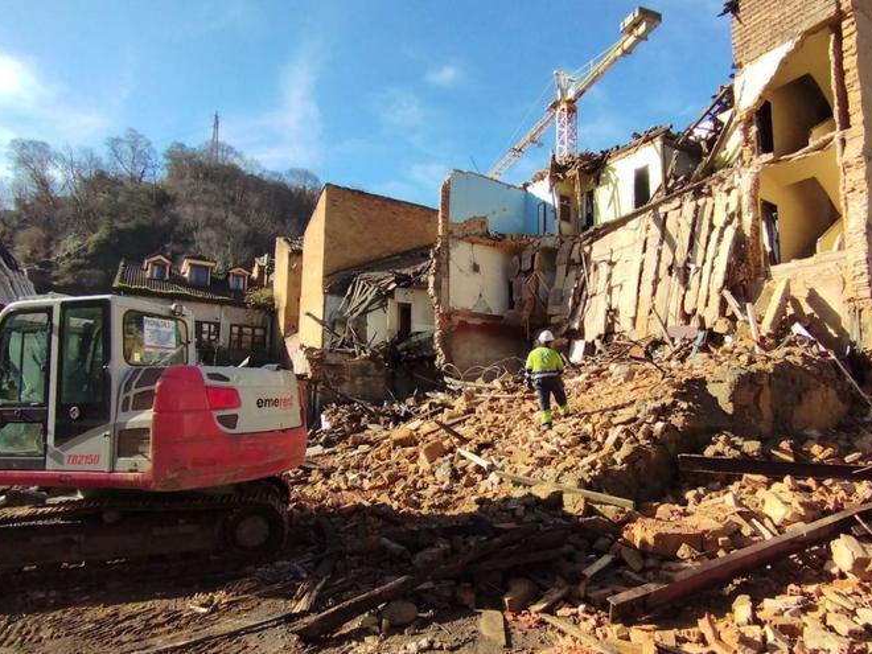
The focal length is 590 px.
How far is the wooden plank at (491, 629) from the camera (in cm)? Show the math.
Endpoints: (490, 610), (495, 653)
Physical size ≈ 31.9 cm
Apparent size = sqrt((495 - 490)^2 + (653 - 610)^2) = 43 px
Distance from the camera = focal length * physical size / apparent size = 590 * 31.9 / 43 = 437.7 cm
